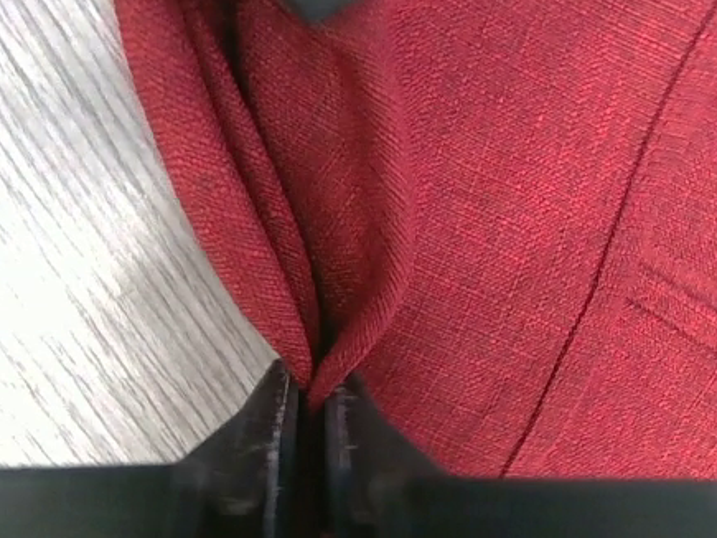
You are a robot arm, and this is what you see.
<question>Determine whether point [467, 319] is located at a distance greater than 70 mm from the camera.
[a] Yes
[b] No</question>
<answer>[a]</answer>
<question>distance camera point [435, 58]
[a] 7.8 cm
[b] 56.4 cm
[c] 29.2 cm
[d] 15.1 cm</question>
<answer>[d]</answer>
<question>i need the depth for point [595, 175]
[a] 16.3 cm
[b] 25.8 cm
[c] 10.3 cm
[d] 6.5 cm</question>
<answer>[a]</answer>
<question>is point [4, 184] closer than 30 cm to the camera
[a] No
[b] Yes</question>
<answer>[b]</answer>
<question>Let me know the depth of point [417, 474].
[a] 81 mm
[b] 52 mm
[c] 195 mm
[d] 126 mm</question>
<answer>[a]</answer>
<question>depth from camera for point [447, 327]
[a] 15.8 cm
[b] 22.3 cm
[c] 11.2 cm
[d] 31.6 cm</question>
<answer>[a]</answer>
